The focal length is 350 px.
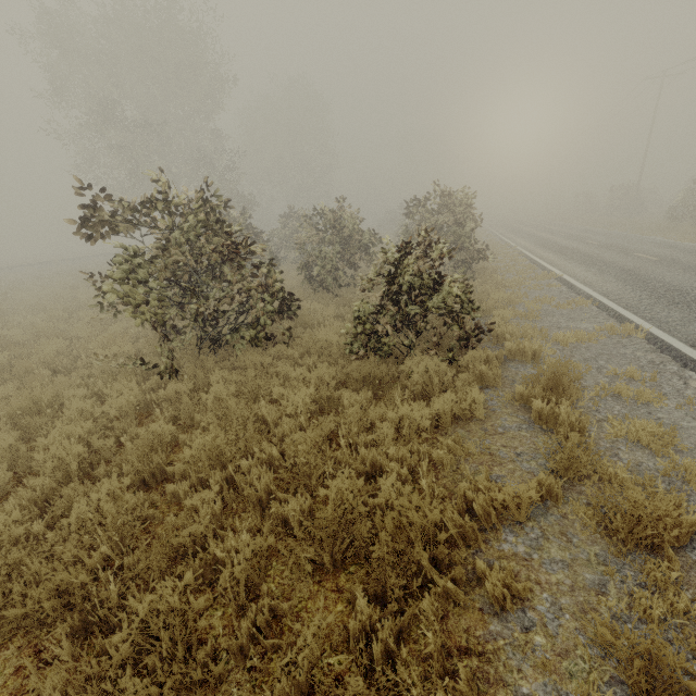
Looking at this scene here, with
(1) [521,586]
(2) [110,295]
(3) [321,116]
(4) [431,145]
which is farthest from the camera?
(4) [431,145]

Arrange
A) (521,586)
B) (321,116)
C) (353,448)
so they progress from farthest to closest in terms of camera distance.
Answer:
(321,116) > (353,448) > (521,586)

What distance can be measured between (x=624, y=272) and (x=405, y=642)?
13.6 meters

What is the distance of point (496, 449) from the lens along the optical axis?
435cm

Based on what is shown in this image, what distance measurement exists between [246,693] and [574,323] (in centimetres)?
897

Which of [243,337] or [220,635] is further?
[243,337]

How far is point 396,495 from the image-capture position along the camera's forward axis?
144 inches

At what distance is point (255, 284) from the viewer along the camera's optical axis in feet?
22.8

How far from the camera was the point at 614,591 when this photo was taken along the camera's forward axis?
2672 millimetres

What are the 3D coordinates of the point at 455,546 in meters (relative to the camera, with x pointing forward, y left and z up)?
(3.28, -1.01, -1.87)

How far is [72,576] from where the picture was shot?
106 inches

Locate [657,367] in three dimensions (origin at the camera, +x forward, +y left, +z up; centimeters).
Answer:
(592, -526, -32)

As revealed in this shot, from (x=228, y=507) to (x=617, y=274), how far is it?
13.5 metres

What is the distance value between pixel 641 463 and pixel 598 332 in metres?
4.63

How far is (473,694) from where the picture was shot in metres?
2.20

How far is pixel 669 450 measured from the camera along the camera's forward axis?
12.8ft

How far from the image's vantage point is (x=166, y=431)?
472 centimetres

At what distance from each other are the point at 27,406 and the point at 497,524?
23.3 feet

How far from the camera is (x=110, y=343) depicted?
8594 mm

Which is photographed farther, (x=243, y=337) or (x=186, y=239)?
(x=243, y=337)

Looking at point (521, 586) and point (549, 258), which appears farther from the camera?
point (549, 258)

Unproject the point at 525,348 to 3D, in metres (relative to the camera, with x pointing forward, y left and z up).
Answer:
(6.42, -3.28, -0.01)
